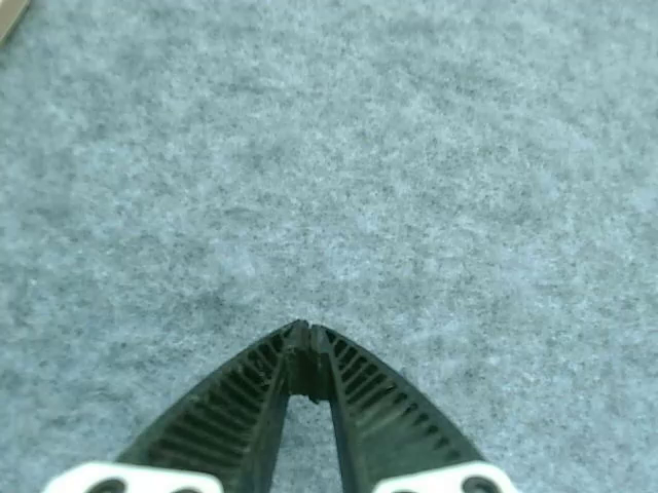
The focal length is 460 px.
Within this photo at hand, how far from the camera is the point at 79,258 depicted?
4.93 inches

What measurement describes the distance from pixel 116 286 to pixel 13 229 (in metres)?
0.030

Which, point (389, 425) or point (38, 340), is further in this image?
point (38, 340)

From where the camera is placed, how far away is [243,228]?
0.444 feet

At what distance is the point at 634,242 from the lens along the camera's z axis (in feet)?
0.528

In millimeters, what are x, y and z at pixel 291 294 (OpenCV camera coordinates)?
(-14, 14, 135)

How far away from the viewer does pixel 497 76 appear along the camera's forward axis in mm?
162

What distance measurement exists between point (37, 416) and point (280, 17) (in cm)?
13.4

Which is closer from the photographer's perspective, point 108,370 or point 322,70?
point 108,370

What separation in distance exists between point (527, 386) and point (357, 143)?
3.65 inches

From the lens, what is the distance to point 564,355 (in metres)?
0.148

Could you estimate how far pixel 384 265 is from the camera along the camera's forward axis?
0.142 metres

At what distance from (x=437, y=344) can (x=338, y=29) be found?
0.349ft

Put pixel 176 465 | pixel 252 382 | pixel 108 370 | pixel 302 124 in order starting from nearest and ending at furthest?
pixel 176 465
pixel 252 382
pixel 108 370
pixel 302 124

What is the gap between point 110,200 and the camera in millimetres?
129

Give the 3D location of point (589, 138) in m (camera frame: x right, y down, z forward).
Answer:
(0.088, -0.039, 0.165)

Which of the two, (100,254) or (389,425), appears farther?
(100,254)

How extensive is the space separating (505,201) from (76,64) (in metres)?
0.138

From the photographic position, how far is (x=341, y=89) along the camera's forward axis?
0.149 meters

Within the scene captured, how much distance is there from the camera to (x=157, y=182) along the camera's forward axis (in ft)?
0.436

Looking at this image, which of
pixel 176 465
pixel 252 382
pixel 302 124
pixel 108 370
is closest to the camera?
pixel 176 465

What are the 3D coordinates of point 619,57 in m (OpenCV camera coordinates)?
(0.105, -0.071, 0.174)
